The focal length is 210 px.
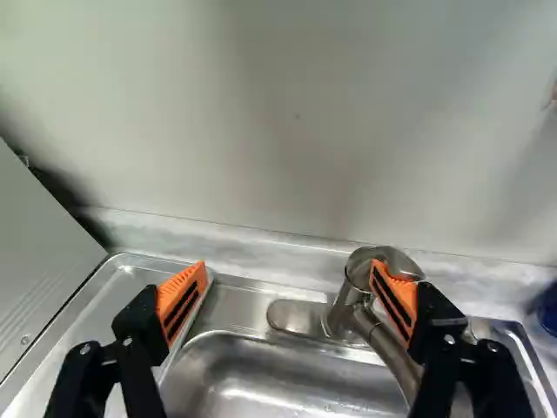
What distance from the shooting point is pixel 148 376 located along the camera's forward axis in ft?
0.29

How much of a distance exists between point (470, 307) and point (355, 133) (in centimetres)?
38.5

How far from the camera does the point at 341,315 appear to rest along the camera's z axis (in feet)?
0.97

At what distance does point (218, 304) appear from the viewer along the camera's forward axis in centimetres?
38.5

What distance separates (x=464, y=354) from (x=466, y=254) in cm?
32.2

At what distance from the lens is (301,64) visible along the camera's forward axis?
0.21m

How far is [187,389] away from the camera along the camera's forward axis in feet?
1.18

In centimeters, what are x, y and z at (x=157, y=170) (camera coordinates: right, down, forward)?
(-21.2, -7.7, 33.6)

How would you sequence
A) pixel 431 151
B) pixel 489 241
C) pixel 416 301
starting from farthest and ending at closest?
pixel 489 241 → pixel 431 151 → pixel 416 301

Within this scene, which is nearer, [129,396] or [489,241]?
[129,396]

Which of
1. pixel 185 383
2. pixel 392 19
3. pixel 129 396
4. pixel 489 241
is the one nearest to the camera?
pixel 129 396

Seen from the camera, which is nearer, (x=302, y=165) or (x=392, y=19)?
(x=392, y=19)

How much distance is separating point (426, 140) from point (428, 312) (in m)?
0.20

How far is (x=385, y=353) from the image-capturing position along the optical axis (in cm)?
18.5

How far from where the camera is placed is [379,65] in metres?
0.20

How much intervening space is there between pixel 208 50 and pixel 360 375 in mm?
511

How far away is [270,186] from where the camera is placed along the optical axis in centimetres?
32.0

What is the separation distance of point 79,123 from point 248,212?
28.2 cm

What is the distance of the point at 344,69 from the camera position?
0.20 meters

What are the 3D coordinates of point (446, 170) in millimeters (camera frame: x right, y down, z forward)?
(196, -59, 254)

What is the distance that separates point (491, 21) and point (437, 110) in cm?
7.5

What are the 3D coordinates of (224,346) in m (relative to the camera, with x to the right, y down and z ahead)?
(-0.112, 0.230, 0.371)
